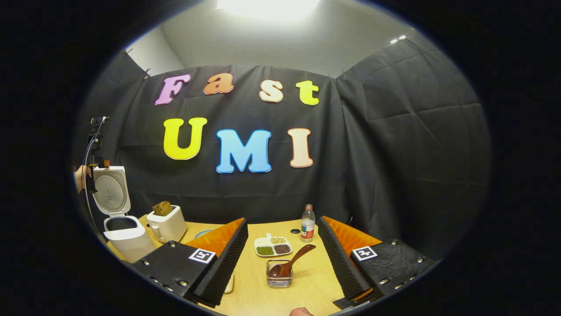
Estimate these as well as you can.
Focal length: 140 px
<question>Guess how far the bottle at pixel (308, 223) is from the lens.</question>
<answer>around 53.6 cm</answer>
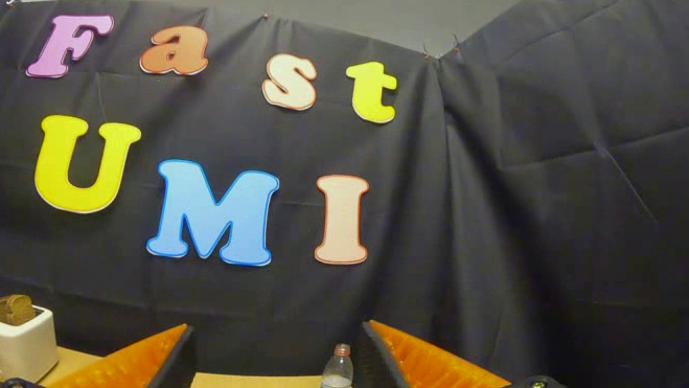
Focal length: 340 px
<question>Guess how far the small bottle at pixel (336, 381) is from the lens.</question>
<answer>around 55.7 cm</answer>
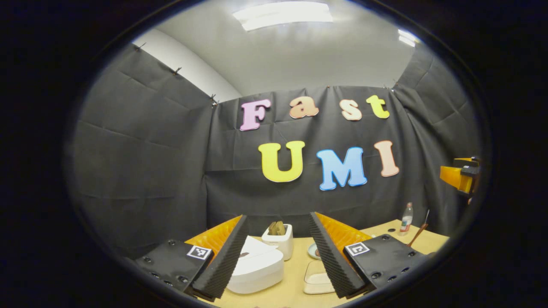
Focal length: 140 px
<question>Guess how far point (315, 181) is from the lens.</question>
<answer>around 91.1 cm</answer>
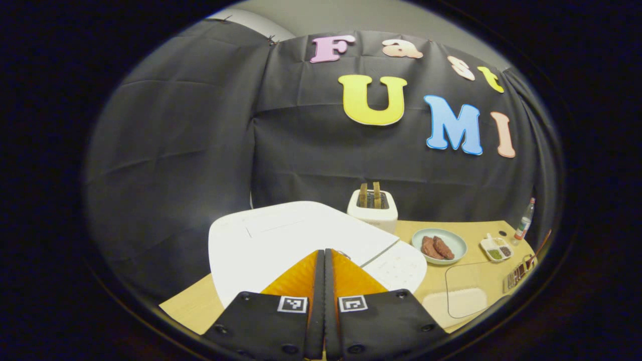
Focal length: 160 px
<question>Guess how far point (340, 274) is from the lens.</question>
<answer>around 10.4 cm</answer>
